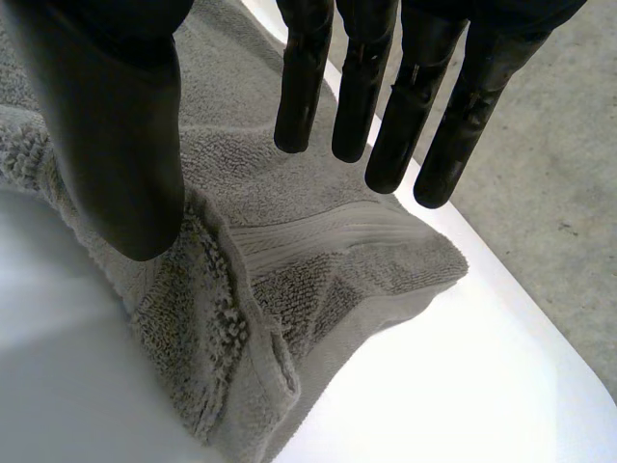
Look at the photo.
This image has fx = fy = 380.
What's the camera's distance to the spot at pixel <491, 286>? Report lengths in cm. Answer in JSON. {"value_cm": 50.6}
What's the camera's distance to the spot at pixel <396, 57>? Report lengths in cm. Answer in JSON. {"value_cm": 68.0}
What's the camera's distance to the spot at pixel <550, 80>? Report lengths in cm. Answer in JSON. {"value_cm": 56.2}
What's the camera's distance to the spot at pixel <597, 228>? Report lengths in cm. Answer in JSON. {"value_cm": 55.3}
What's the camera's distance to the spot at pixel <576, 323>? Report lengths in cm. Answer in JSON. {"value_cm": 58.0}
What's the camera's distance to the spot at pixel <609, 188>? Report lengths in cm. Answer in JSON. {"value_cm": 53.9}
